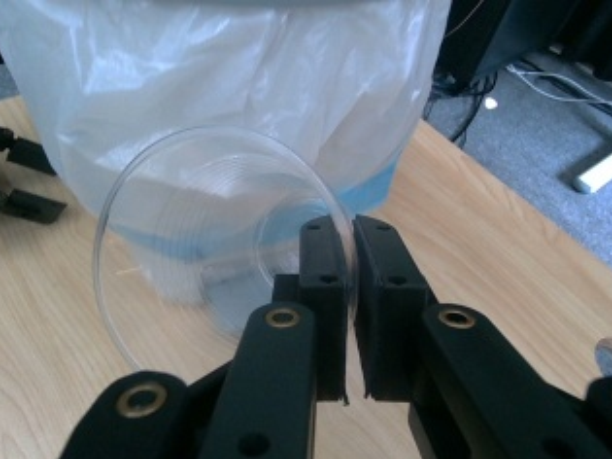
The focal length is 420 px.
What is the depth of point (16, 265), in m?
0.32
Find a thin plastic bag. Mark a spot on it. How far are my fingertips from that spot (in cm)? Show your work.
Where the fingertips would meet: pixel (335, 257), depth: about 11.2 cm
Thin plastic bag: pixel (307, 72), depth: about 14.8 cm
Forward = object depth - fingertip depth = 14.8 - 11.2 = 3.6 cm
Right of the fingertips: about -0.7 cm
Down from the fingertips: about -6.3 cm
Distance = sqrt(forward^2 + right^2 + down^2) = sqrt(3.6^2 + (-0.7)^2 + (-6.3)^2) = 7.3 cm
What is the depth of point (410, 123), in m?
0.20
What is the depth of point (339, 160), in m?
0.20
